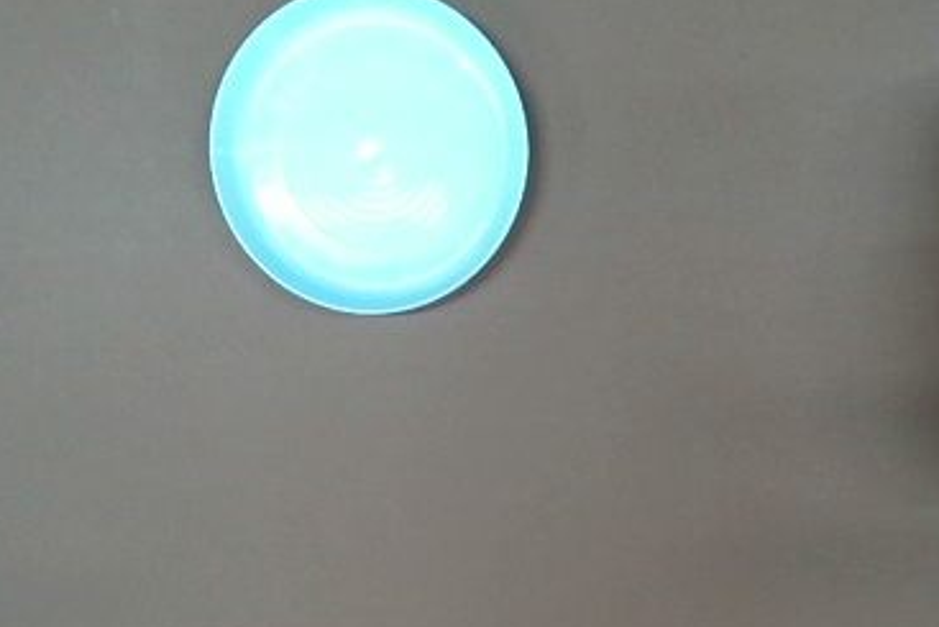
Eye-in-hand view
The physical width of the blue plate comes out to 18.3 centimeters.
